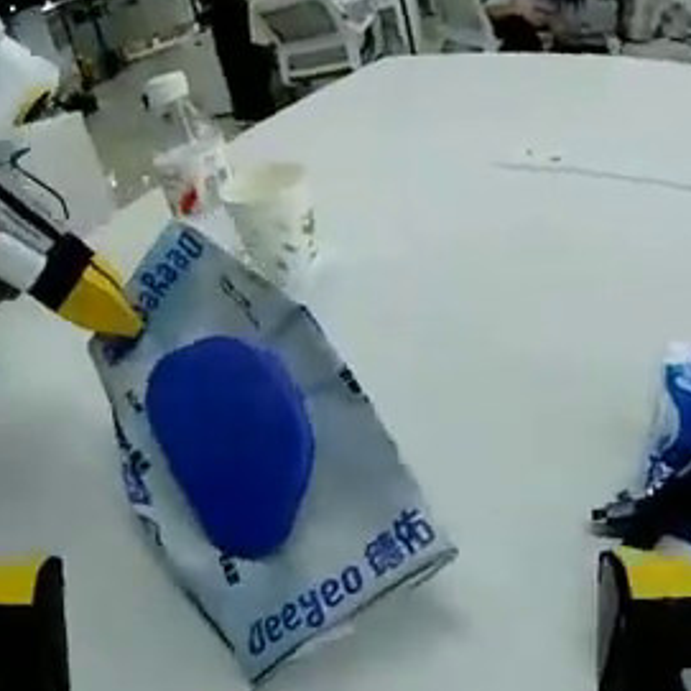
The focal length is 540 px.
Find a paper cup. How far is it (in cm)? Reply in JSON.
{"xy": [269, 200], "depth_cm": 38.0}
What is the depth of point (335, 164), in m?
0.623
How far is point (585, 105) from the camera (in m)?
0.639
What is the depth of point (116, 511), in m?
0.280
